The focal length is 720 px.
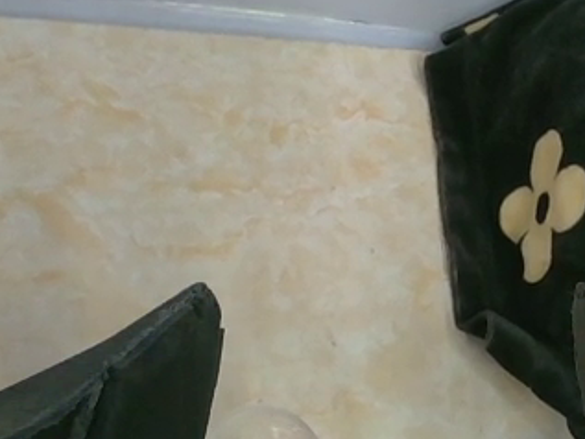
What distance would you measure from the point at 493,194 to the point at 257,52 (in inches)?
8.97

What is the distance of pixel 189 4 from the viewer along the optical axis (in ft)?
1.942

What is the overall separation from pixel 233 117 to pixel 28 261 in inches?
7.18

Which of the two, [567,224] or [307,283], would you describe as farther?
[307,283]

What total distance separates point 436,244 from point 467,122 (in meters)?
0.109

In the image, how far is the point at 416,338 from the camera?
0.549 m

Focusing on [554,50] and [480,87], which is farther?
[480,87]

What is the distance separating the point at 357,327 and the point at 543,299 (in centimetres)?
14.1

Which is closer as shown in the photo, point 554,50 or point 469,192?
point 554,50

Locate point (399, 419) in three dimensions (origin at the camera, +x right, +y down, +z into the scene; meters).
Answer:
(0.079, 0.147, 0.524)

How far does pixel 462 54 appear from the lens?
608 mm

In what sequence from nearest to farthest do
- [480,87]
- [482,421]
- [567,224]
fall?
[567,224] → [482,421] → [480,87]

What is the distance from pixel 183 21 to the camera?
1.946 feet

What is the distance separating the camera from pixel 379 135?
1.976ft

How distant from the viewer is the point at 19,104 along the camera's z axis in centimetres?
54.6

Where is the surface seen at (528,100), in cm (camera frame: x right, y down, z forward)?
(18.6, -9.4, 54.9)

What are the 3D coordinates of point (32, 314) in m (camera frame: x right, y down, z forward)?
(-0.168, 0.062, 0.499)

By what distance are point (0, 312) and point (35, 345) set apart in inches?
1.23

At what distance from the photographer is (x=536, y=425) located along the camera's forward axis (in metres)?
0.545

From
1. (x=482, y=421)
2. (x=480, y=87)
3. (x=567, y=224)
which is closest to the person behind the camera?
(x=567, y=224)

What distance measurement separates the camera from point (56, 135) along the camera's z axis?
0.544 meters

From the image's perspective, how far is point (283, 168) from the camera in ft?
1.880

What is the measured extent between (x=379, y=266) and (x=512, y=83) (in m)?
0.182
